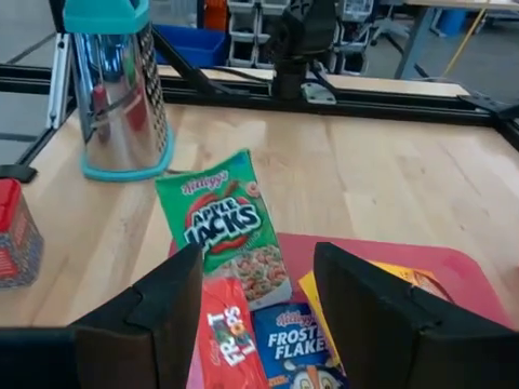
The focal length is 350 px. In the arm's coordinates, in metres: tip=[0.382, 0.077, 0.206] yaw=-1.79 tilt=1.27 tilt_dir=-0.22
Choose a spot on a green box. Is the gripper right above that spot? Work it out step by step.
Green box: at (227, 224)
Spot straight below the gripper: (242, 377)
Offset right in the picture ≈ -0.005 m
Offset up in the picture ≈ 0.117 m
Picture right, in the arm's axes = (cos(yaw), sin(yaw)) = (cos(-1.79), sin(-1.79)) = (-0.217, -0.976)
Picture up, in the arm's axes = (-sin(yaw), cos(yaw)) = (0.976, -0.217)
Move = offset right * picture right + offset up * picture up = -0.005 * (-0.217, -0.976) + 0.117 * (0.976, -0.217) = (0.115, -0.021) m
New position = tip + move = (0.382, 0.077) + (0.115, -0.021) = (0.497, 0.056) m
Length of the move = sqrt(0.115^2 + (-0.021)^2) = 0.117 m
Lined up (within 0.02 m)? 0.117 >= 0.02, so no
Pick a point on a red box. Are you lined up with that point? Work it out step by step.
Red box: at (227, 335)
Spot straight below the gripper: (242, 377)
Offset right in the picture ≈ -0.006 m
Offset up in the picture ≈ 0.019 m
Picture right, in the arm's axes = (cos(yaw), sin(yaw)) = (cos(-1.79), sin(-1.79)) = (-0.217, -0.976)
Picture up, in the arm's axes = (-sin(yaw), cos(yaw)) = (0.976, -0.217)
Move = offset right * picture right + offset up * picture up = -0.006 * (-0.217, -0.976) + 0.019 * (0.976, -0.217) = (0.020, 0.002) m
New position = tip + move = (0.382, 0.077) + (0.020, 0.002) = (0.402, 0.079) m
Length of the move = sqrt(0.020^2 + 0.002^2) = 0.02010 m
Lined up (within 0.02 m)? 0.02010 >= 0.02, so no
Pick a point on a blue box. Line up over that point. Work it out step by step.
Blue box: at (303, 344)
Spot straight below the gripper: (242, 377)
Offset right in the picture ≈ 0.052 m
Offset up in the picture ≈ 0.062 m
Picture right, in the arm's axes = (cos(yaw), sin(yaw)) = (cos(-1.79), sin(-1.79)) = (-0.217, -0.976)
Picture up, in the arm's axes = (-sin(yaw), cos(yaw)) = (0.976, -0.217)
Move = offset right * picture right + offset up * picture up = 0.052 * (-0.217, -0.976) + 0.062 * (0.976, -0.217) = (0.049, -0.064) m
New position = tip + move = (0.382, 0.077) + (0.049, -0.064) = (0.431, 0.013) m
Length of the move = sqrt(0.049^2 + (-0.064)^2) = 0.081 m
Lined up to begin with (within 0.02 m)? 0.081 >= 0.02, so no
